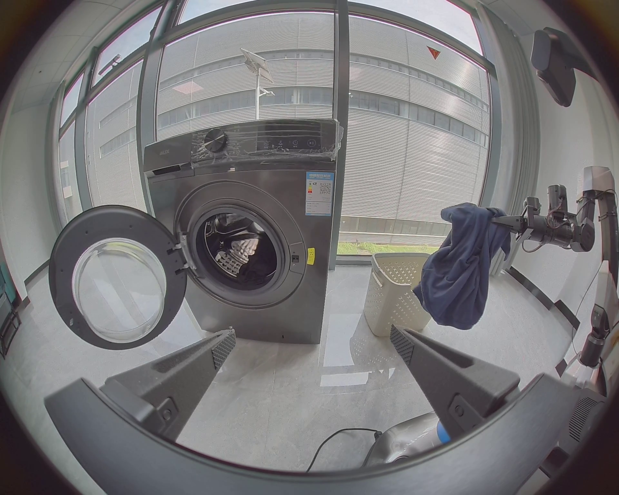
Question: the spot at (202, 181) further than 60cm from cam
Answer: no

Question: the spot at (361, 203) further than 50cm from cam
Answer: yes

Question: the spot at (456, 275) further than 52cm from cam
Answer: no

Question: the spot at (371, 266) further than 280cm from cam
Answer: no

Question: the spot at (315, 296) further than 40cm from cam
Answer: yes

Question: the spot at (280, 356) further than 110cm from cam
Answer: no

